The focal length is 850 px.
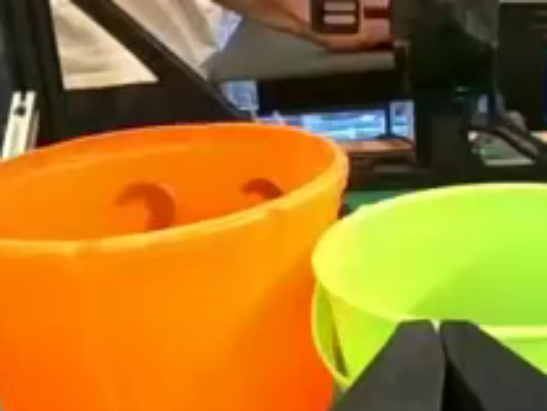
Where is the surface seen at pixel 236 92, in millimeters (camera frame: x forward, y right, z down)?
(1122, -44, -146)

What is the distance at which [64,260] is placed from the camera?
0.30 meters

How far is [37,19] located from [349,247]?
19.31 inches

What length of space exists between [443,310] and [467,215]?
0.149 feet

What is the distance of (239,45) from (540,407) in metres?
1.22

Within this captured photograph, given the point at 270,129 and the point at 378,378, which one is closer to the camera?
the point at 378,378

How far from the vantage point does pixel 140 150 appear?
46.4 cm

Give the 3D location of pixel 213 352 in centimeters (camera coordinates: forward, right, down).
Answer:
(32.9, -2.2, 5.6)

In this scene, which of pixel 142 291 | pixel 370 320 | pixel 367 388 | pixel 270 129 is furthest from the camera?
pixel 270 129

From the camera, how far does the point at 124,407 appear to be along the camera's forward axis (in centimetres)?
33.2

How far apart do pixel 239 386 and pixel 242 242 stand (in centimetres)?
6.4

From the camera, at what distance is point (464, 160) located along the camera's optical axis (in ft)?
2.45

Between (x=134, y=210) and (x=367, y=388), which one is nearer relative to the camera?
(x=367, y=388)

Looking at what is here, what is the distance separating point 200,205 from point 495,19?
9.41 inches

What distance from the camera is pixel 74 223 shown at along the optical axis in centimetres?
45.0

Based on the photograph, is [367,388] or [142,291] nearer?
[367,388]

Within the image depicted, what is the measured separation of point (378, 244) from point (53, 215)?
172 mm

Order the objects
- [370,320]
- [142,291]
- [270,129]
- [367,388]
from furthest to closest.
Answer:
1. [270,129]
2. [142,291]
3. [370,320]
4. [367,388]

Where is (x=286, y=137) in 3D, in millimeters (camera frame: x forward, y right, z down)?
(436, 8, -34)

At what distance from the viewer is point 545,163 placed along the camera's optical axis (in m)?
0.74

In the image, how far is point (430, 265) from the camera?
386 mm

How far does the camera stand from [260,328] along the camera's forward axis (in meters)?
0.34

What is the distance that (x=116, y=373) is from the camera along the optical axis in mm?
325
